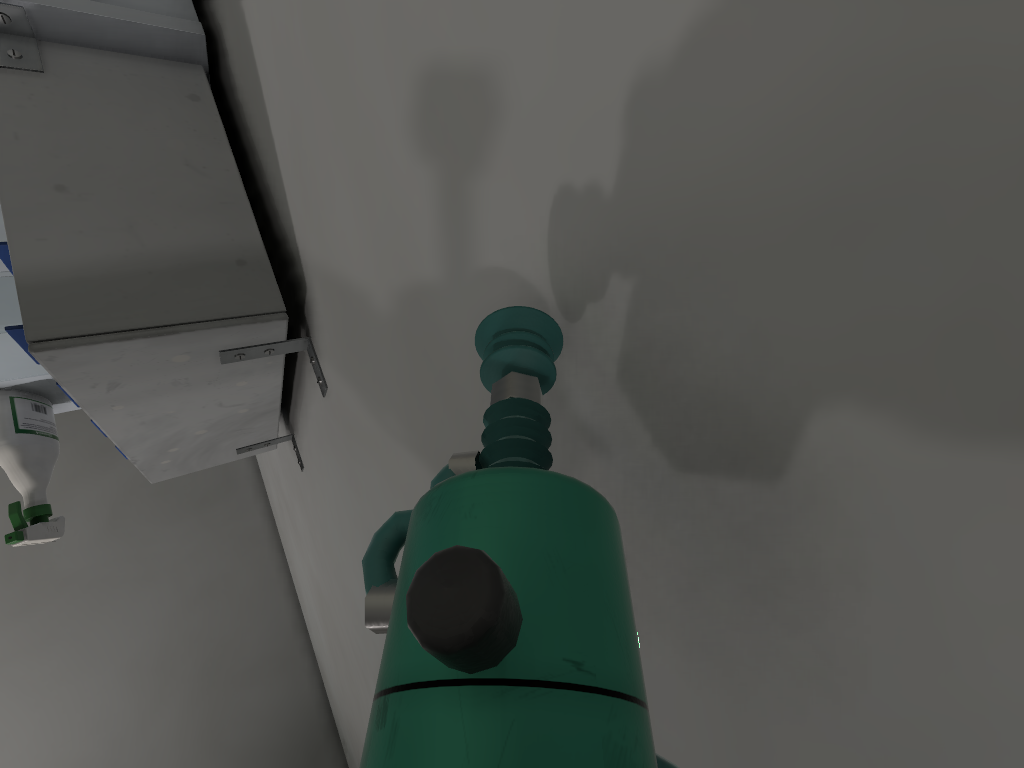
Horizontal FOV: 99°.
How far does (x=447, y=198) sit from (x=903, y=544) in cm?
16.8

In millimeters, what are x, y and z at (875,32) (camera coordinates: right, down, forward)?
(55, -53, 67)

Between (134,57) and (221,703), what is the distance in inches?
59.62

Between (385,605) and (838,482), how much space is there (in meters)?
0.09

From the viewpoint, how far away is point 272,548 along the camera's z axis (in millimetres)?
1423

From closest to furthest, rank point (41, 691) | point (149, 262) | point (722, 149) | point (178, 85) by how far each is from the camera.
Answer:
point (722, 149), point (149, 262), point (178, 85), point (41, 691)

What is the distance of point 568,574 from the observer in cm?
6.1

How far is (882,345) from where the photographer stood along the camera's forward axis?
74 mm

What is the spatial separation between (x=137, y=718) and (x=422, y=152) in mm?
1652

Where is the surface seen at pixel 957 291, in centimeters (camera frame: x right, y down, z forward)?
(6.6, -1.4, 6.6)

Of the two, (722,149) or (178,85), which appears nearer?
(722,149)

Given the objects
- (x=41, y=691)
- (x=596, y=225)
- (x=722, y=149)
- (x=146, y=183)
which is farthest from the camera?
(x=41, y=691)

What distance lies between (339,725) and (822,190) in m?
1.60

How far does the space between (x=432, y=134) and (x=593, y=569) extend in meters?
0.17

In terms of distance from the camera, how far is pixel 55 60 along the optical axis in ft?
1.24

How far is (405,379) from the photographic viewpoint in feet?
0.82

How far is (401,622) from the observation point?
0.06 meters

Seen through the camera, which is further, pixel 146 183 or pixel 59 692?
pixel 59 692

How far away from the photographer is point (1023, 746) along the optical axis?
0.234ft

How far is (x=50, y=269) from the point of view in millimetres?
315

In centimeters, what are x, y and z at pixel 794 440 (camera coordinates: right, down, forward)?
(5.7, 1.1, 8.9)

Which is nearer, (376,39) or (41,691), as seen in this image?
(376,39)

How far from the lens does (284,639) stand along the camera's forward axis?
4.410 ft
